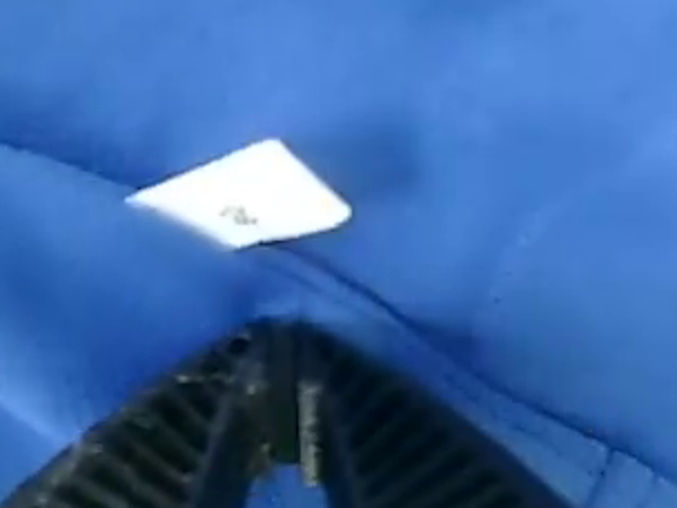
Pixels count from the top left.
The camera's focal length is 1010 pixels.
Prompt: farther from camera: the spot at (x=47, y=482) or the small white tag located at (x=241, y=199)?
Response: small white tag located at (x=241, y=199)

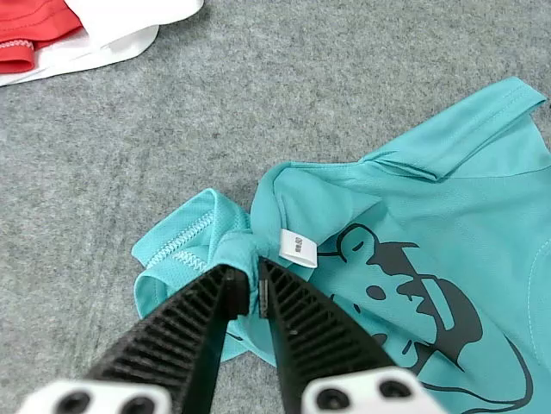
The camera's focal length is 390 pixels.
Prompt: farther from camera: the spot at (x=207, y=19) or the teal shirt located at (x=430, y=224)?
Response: spot at (x=207, y=19)

